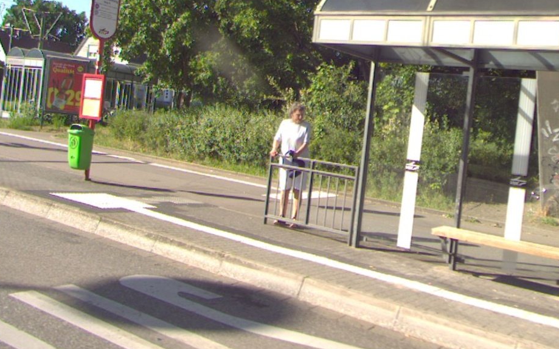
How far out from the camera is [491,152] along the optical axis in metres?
13.6

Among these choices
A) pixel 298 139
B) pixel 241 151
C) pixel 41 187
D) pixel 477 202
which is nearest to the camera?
pixel 298 139

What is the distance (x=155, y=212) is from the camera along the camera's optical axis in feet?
27.2

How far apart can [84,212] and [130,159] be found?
29.4 feet

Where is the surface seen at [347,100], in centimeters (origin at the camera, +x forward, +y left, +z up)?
(1454, -165, 176)

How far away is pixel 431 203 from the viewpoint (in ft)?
40.5

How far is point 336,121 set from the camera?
14835 mm

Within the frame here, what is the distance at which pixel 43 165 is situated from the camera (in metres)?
12.7

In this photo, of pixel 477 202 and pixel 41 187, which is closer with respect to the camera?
pixel 41 187

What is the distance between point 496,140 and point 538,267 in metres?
8.08

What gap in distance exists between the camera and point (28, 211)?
8.25 meters

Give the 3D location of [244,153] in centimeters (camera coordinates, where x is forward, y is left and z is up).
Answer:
(1596, 87, 53)

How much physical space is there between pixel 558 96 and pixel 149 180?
310 inches

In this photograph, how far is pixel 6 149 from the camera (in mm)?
15228

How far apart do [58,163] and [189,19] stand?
5289 millimetres

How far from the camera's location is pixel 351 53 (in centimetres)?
684

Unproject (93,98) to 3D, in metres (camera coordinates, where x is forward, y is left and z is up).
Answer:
(10.86, 3.15, 1.27)

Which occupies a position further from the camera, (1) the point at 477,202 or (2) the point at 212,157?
(2) the point at 212,157

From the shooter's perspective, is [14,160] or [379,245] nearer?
[379,245]

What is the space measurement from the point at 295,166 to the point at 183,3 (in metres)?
10.6

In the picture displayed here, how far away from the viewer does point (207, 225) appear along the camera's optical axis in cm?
785

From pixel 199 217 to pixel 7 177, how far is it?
368 cm

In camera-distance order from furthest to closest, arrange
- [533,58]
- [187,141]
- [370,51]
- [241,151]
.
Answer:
[187,141] > [241,151] > [370,51] > [533,58]
